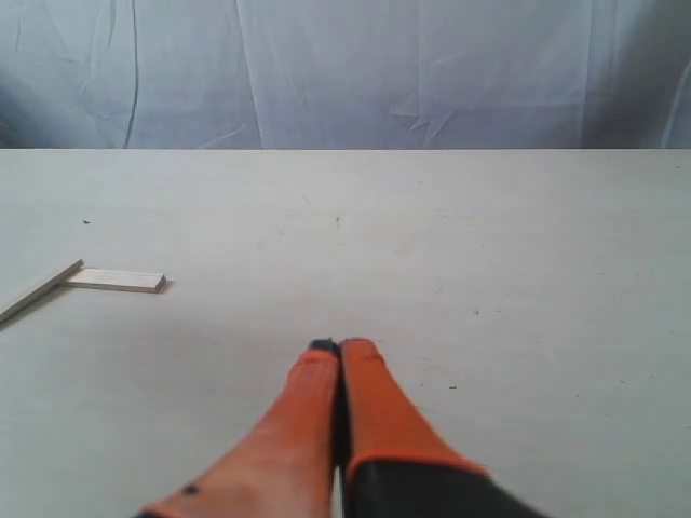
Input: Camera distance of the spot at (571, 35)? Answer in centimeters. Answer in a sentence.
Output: The spot at (571, 35) sits about 68.1 cm away.
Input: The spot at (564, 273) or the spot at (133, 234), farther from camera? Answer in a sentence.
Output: The spot at (133, 234) is further.
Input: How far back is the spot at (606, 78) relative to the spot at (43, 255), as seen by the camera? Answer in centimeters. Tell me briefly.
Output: By about 19.3 cm.
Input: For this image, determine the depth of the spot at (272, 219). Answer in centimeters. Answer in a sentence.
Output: The depth is 54.7 cm.
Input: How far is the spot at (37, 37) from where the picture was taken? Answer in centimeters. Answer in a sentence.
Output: It's 81.1 cm away.
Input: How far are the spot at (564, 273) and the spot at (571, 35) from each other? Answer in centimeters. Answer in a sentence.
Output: That's roughly 38.5 cm.
